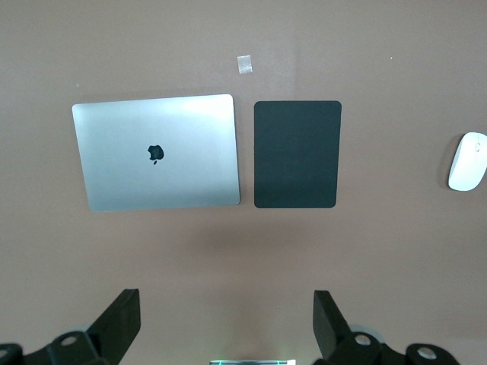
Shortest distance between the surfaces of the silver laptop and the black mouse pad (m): 0.031 m
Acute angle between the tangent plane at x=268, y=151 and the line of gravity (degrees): 90 degrees
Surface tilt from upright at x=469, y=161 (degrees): 82 degrees
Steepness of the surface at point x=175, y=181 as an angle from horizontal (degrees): 1 degree
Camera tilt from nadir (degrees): 12 degrees
